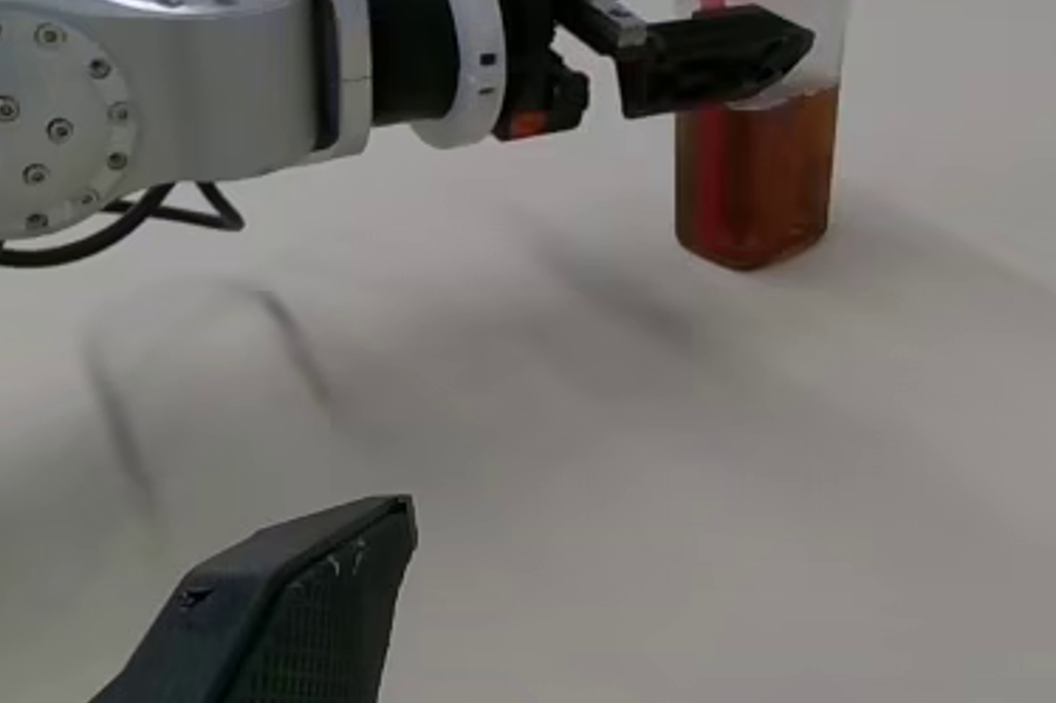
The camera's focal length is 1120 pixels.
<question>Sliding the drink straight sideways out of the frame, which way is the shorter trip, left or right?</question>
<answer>right</answer>
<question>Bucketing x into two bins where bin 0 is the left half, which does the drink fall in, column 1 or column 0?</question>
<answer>column 1</answer>
